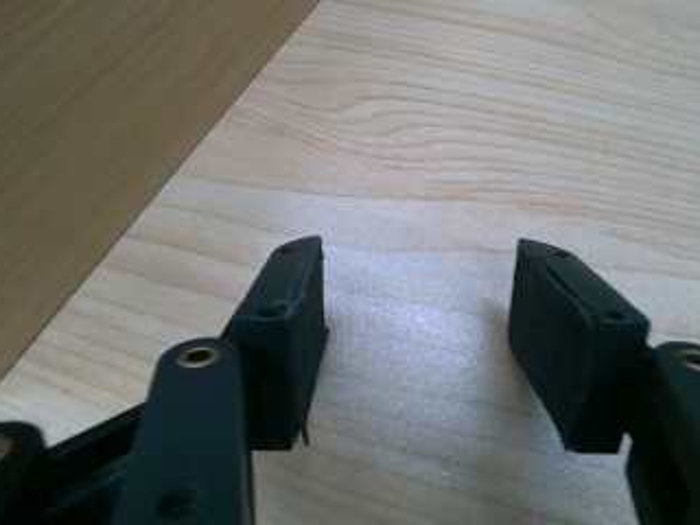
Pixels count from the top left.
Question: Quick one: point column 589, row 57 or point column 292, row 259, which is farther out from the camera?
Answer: point column 589, row 57

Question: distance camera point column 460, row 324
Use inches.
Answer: 4.3 inches

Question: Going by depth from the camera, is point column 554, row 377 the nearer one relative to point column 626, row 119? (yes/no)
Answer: yes

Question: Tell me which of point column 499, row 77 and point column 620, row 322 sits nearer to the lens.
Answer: point column 620, row 322

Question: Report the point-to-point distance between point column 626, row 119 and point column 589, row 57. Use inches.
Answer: 1.1 inches

